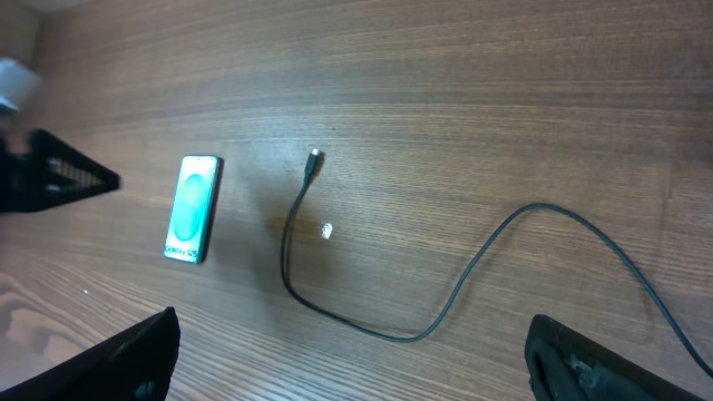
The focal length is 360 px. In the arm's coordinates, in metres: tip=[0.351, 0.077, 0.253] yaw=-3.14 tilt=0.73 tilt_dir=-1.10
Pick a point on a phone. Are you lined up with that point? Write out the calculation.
Phone: at (193, 208)
Where the gripper would land, going straight down: (461, 293)
Gap right in the image ≈ -0.340 m
Gap up in the image ≈ 0.103 m
Image right, in the arm's axes = (cos(yaw), sin(yaw)) = (cos(-3.14), sin(-3.14)) = (-1.000, -0.002)
Image up, in the arm's axes = (-sin(yaw), cos(yaw)) = (0.002, -1.000)
Move = gap right × image right + gap up × image up = -0.340 × (-1.000, -0.002) + 0.103 × (0.002, -1.000) = (0.340, -0.102) m
Goal = tip + move = (0.351, 0.077) + (0.340, -0.102) = (0.691, -0.025) m
Length of the move = √(0.340² + (-0.102)²) = 0.355 m
Lined up (within 0.02 m)? 0.355 ≥ 0.02, so no
